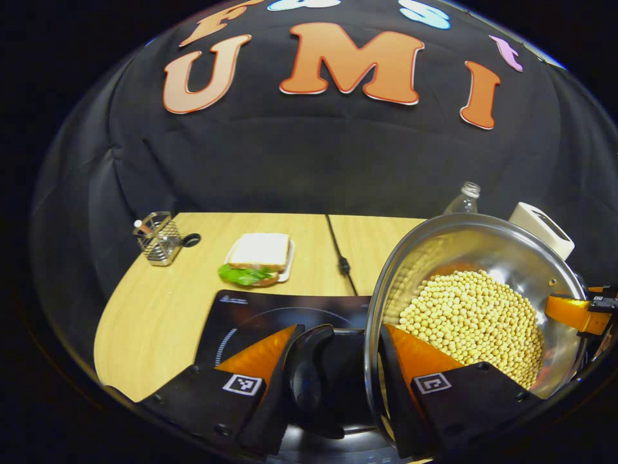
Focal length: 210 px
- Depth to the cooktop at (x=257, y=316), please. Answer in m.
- 0.259m
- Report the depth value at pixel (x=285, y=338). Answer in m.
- 0.120m
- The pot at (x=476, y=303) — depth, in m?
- 0.154m
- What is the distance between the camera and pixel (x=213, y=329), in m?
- 0.235m
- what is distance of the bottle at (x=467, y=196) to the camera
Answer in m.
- 0.260m
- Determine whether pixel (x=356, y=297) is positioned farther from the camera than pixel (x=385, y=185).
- no
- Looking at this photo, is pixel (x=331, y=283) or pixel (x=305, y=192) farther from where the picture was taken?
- pixel (x=305, y=192)
